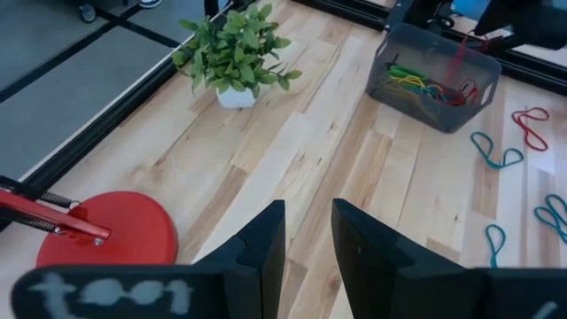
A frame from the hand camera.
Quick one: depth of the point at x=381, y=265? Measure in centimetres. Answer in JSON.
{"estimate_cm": 6.6}
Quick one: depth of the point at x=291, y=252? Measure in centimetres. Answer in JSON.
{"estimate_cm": 37.1}
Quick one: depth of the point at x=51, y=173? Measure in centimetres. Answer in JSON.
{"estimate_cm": 38.8}
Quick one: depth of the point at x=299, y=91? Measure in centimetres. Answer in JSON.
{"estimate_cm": 53.1}
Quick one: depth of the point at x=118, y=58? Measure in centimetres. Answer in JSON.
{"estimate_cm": 176.1}
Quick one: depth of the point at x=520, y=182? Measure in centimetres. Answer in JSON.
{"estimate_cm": 46.2}
